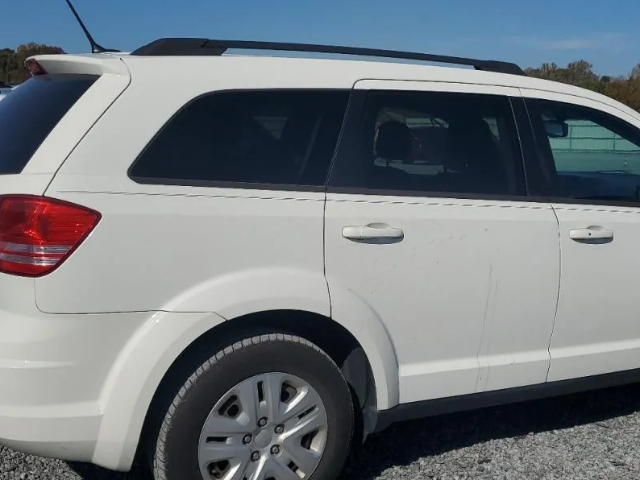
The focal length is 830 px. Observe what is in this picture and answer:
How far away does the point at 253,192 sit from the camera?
323cm

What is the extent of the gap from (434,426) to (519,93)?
6.02 feet

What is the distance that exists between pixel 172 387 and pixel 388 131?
142cm

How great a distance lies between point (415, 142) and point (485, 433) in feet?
5.51

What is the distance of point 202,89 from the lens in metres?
3.25

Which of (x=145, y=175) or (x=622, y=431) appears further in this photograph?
(x=622, y=431)

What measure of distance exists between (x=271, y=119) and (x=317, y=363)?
0.99m

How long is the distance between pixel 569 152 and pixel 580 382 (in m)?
1.14

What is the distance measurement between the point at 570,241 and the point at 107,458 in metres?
2.26

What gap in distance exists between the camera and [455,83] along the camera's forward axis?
3.82 meters

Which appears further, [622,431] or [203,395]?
[622,431]

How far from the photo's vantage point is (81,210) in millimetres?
2936

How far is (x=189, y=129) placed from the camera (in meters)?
3.21

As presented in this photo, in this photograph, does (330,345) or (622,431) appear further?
(622,431)

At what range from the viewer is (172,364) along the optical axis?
310 centimetres

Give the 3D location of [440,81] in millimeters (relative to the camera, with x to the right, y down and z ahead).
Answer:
(549, -719, 3783)

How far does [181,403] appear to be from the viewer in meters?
3.08

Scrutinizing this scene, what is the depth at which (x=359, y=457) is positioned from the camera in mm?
4069

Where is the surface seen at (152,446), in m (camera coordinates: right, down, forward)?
(-0.63, 0.78, 3.16)

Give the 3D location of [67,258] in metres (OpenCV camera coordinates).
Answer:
(-0.87, 0.06, 2.91)

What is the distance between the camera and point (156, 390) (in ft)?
10.1
